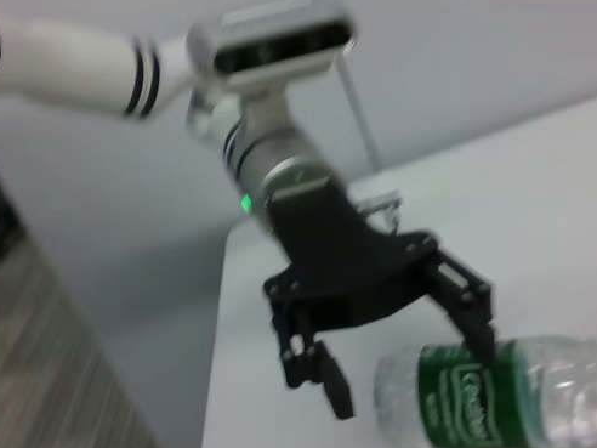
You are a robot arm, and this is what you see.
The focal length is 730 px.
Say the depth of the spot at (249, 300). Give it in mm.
683
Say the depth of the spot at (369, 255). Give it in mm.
383
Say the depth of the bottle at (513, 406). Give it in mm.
384
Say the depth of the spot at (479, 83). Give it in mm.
828
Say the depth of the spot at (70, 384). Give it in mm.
2026
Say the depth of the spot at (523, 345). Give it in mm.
400
